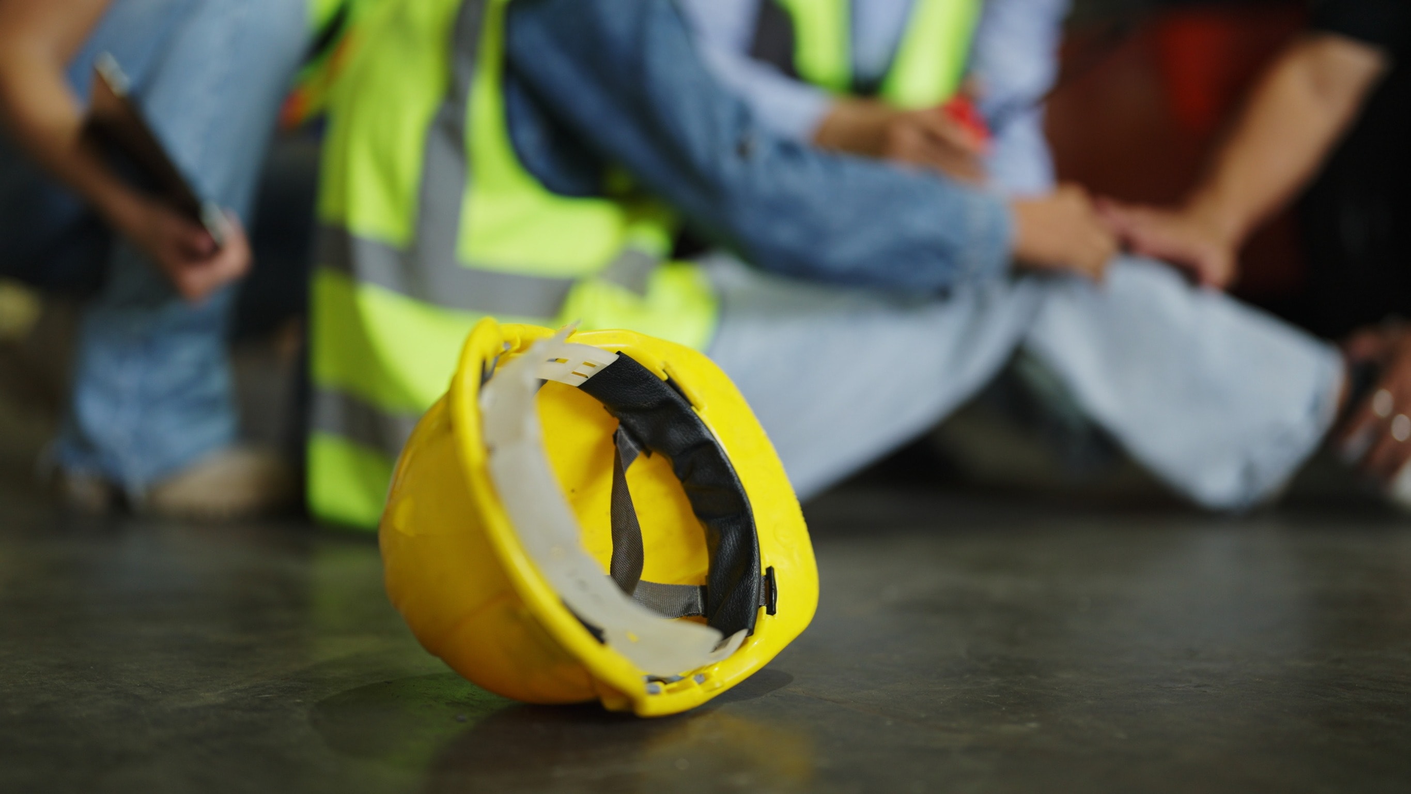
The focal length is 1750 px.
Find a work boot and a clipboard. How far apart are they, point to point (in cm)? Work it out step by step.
Work boot: pixel (225, 488), depth ≈ 213.7 cm
Clipboard: pixel (143, 147), depth ≈ 185.4 cm
Difference across the image ≈ 37.6 cm
Depth difference = 213.7 - 185.4 = 28.3 cm
Straight-line distance = √(difference across the image² + depth difference²) = √(37.6² + 28.3²) = 47.1 cm
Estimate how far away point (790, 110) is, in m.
2.25
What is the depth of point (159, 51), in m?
2.04
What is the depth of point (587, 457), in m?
1.30
